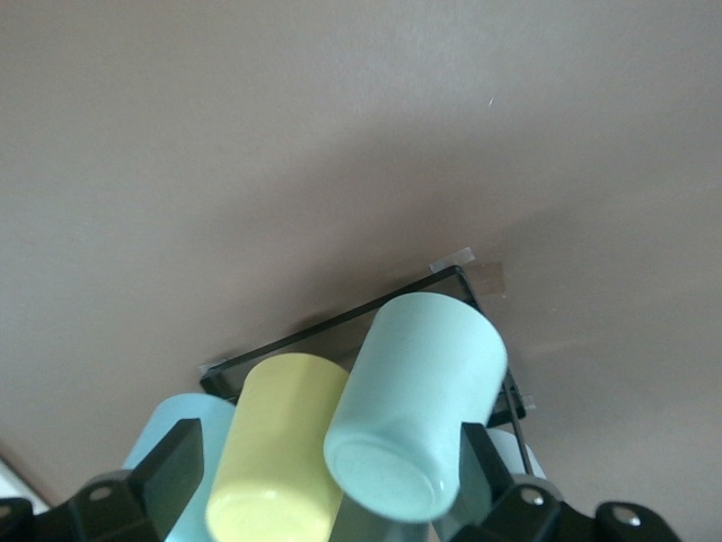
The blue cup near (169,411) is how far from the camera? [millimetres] Estimated at 251 mm.
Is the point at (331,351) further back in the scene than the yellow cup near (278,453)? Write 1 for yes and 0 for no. 1
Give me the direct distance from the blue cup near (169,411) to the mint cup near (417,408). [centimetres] 15.6 cm
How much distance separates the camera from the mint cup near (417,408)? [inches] Roughly 6.9 in.
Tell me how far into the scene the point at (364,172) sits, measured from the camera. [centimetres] I'd say 28.7 cm.
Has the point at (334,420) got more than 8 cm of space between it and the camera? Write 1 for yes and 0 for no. 1
